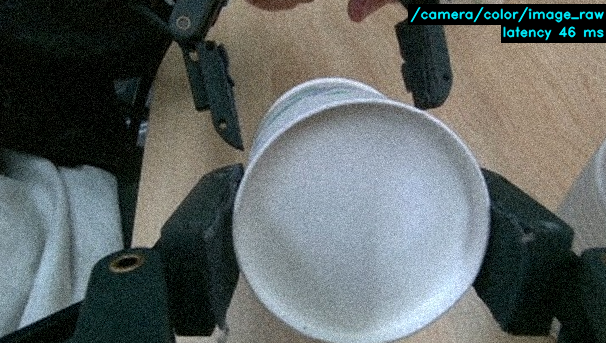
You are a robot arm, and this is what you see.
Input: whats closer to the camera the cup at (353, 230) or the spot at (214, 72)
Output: cup at (353, 230)
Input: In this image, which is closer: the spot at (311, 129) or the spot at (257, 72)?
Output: spot at (311, 129)
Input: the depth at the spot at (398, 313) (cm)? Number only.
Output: 8.3
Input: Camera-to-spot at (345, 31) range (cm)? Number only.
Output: 36.0
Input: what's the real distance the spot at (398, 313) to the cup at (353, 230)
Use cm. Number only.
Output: 2.2
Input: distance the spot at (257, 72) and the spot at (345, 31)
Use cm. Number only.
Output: 9.6
